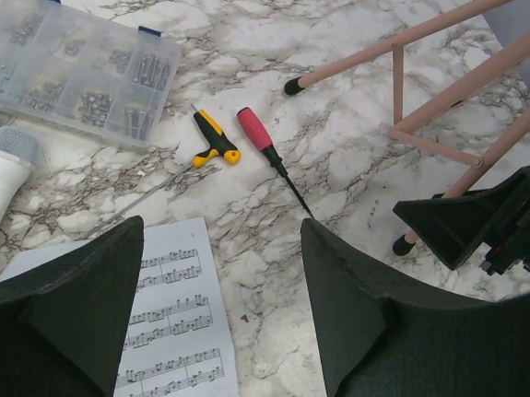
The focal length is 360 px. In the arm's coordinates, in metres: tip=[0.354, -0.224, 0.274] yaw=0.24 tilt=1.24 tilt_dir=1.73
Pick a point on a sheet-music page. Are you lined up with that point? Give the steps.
Sheet-music page: pixel (178, 355)
Going straight down, the gripper lands at: (175, 281)
Offset right in the picture ≈ 0.007 m
Offset up in the picture ≈ -0.072 m
Picture right, in the arm's axes = (cos(yaw), sin(yaw)) = (cos(0.24), sin(0.24)) = (0.971, 0.238)
Picture up, in the arm's axes = (-sin(yaw), cos(yaw)) = (-0.238, 0.971)
Move = offset right × picture right + offset up × picture up = 0.007 × (0.971, 0.238) + (-0.072) × (-0.238, 0.971) = (0.024, -0.068) m
New position = tip + move = (0.354, -0.224) + (0.024, -0.068) = (0.378, -0.292) m
Length of the move = √(0.024² + (-0.068)²) = 0.072 m
Lined up (within 0.02 m)? 0.072 ≥ 0.02, so no
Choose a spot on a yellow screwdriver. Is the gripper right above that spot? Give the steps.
Yellow screwdriver: pixel (221, 147)
Going straight down, the gripper lands at: (175, 281)
Offset right in the picture ≈ 0.043 m
Offset up in the picture ≈ 0.151 m
Picture right, in the arm's axes = (cos(yaw), sin(yaw)) = (cos(0.24), sin(0.24)) = (0.971, 0.238)
Picture up, in the arm's axes = (-sin(yaw), cos(yaw)) = (-0.238, 0.971)
Move = offset right × picture right + offset up × picture up = 0.043 × (0.971, 0.238) + 0.151 × (-0.238, 0.971) = (0.006, 0.157) m
New position = tip + move = (0.354, -0.224) + (0.006, 0.157) = (0.360, -0.067) m
Length of the move = √(0.006² + 0.157²) = 0.157 m
Lined up (within 0.02 m)? 0.157 ≥ 0.02, so no
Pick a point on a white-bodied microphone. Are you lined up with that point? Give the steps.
White-bodied microphone: pixel (6, 161)
Going straight down, the gripper lands at: (175, 281)
Offset right in the picture ≈ -0.168 m
Offset up in the picture ≈ 0.101 m
Picture right, in the arm's axes = (cos(yaw), sin(yaw)) = (cos(0.24), sin(0.24)) = (0.971, 0.238)
Picture up, in the arm's axes = (-sin(yaw), cos(yaw)) = (-0.238, 0.971)
Move = offset right × picture right + offset up × picture up = -0.168 × (0.971, 0.238) + 0.101 × (-0.238, 0.971) = (-0.187, 0.058) m
New position = tip + move = (0.354, -0.224) + (-0.187, 0.058) = (0.167, -0.166) m
Length of the move = √((-0.187)² + 0.058²) = 0.196 m
Lined up (within 0.02 m)? 0.196 ≥ 0.02, so no
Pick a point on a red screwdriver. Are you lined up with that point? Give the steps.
Red screwdriver: pixel (252, 125)
Going straight down, the gripper lands at: (175, 281)
Offset right in the picture ≈ 0.078 m
Offset up in the picture ≈ 0.182 m
Picture right, in the arm's axes = (cos(yaw), sin(yaw)) = (cos(0.24), sin(0.24)) = (0.971, 0.238)
Picture up, in the arm's axes = (-sin(yaw), cos(yaw)) = (-0.238, 0.971)
Move = offset right × picture right + offset up × picture up = 0.078 × (0.971, 0.238) + 0.182 × (-0.238, 0.971) = (0.032, 0.195) m
New position = tip + move = (0.354, -0.224) + (0.032, 0.195) = (0.386, -0.029) m
Length of the move = √(0.032² + 0.195²) = 0.198 m
Lined up (within 0.02 m)? 0.198 ≥ 0.02, so no
